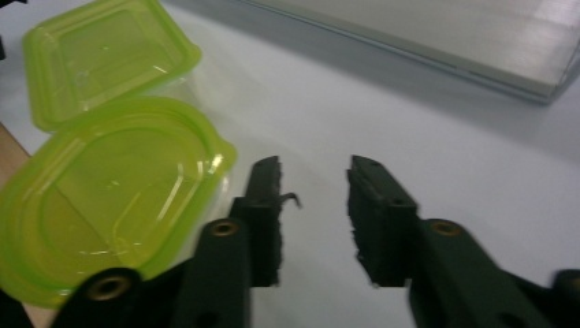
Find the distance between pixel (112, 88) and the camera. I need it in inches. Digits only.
7.9
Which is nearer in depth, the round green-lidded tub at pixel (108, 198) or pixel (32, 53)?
round green-lidded tub at pixel (108, 198)
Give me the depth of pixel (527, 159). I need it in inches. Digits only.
7.1
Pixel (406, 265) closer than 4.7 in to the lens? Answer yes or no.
Yes
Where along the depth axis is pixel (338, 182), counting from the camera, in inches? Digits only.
7.4
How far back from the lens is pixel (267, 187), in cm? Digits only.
8.5
